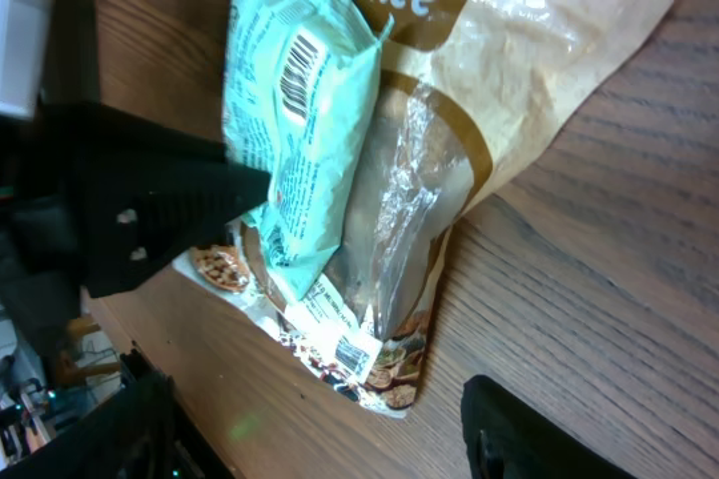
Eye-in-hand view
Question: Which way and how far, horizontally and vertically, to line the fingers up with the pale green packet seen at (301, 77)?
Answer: Slide 9 millimeters to the left and 60 millimeters up.

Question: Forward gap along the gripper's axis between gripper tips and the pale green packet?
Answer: Close to 75 millimeters.

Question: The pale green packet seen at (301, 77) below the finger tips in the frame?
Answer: No.

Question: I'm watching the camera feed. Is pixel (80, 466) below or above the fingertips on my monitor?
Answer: Pixel (80, 466) appears below the fingertips in the picture.

